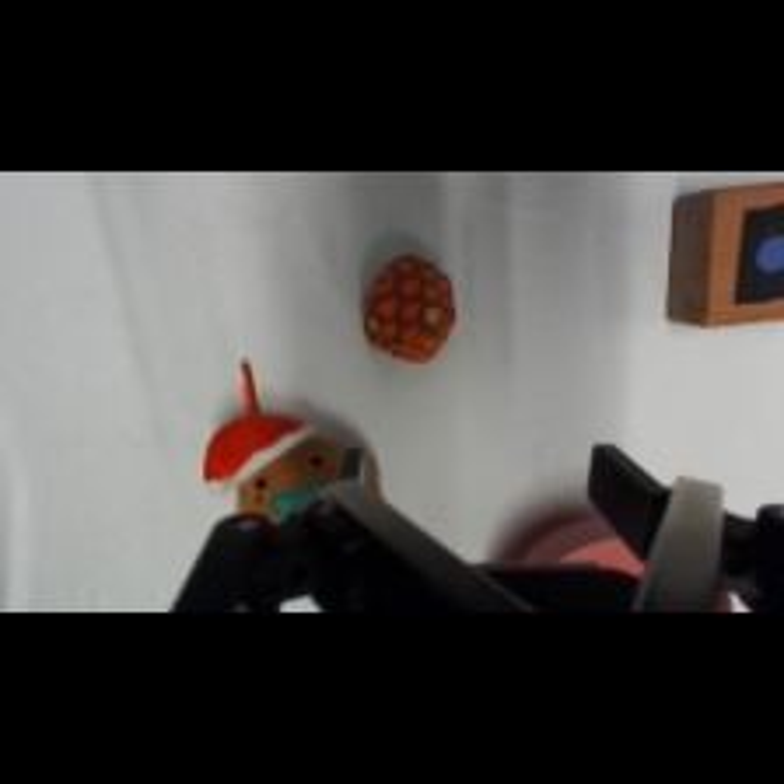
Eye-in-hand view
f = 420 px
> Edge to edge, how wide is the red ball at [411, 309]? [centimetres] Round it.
Approximately 6 cm.
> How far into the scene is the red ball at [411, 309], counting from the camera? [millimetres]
The red ball at [411, 309] sits about 259 mm away.
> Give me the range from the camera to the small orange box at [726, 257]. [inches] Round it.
The small orange box at [726, 257] sits about 11 in away.
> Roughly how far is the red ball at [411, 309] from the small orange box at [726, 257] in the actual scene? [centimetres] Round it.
That's roughly 21 cm.
